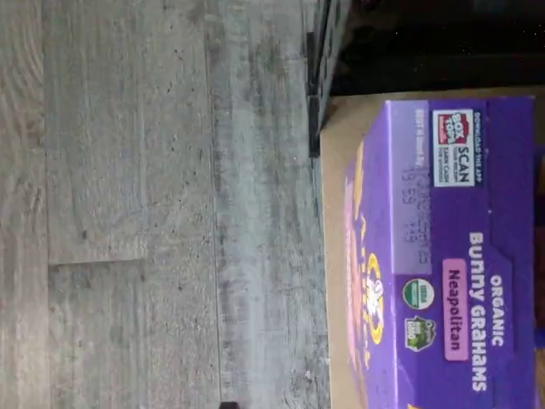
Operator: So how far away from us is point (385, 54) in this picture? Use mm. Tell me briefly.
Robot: The distance from the camera to point (385, 54) is 308 millimetres.
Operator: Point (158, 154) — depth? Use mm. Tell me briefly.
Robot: Relative to the camera, point (158, 154) sits at a depth of 443 millimetres.
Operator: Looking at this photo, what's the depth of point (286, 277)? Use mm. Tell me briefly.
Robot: Seen from the camera, point (286, 277) lies at a depth of 436 millimetres.
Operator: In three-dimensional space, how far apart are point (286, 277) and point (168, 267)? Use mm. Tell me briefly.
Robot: Point (168, 267) lies at a distance from point (286, 277) of about 101 millimetres.
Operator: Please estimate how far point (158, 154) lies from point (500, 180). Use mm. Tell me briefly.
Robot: Going straight from point (158, 154) to point (500, 180) covers 332 millimetres.
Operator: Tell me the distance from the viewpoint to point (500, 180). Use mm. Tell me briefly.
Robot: From the lens, point (500, 180) is about 163 millimetres away.
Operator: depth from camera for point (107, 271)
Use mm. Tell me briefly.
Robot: Looking through the camera, point (107, 271) is about 437 millimetres away.
